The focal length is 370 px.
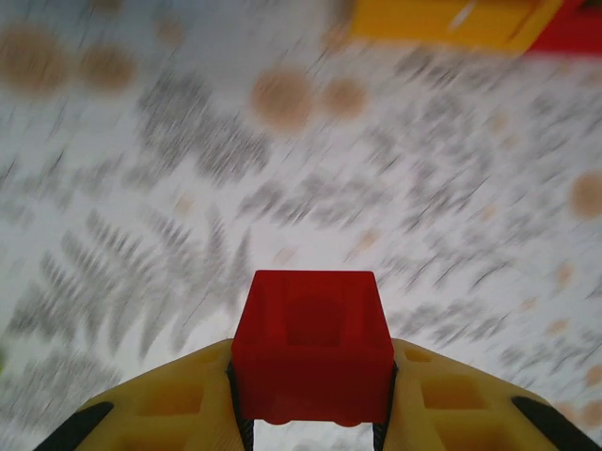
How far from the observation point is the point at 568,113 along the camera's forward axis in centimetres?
28.2

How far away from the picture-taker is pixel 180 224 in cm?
23.6

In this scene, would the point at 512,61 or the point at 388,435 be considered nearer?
the point at 388,435

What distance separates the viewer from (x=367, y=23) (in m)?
0.206

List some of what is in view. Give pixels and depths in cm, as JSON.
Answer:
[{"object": "red brick", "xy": [312, 344], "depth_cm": 7.6}]

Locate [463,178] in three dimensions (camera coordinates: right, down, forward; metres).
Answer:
(0.118, -0.035, 0.272)

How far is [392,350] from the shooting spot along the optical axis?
0.074m

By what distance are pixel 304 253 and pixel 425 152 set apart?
0.371 ft

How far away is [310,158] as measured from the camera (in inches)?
9.73

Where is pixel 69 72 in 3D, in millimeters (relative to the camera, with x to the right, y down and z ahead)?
(-137, -90, 212)

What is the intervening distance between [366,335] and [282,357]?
1.8 centimetres

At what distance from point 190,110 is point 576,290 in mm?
337

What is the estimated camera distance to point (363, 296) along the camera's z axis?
0.283 feet

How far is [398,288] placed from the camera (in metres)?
0.273

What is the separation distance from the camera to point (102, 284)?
0.760 ft

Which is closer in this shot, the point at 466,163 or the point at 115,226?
the point at 115,226

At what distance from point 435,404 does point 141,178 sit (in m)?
0.212

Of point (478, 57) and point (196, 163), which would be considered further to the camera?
point (478, 57)
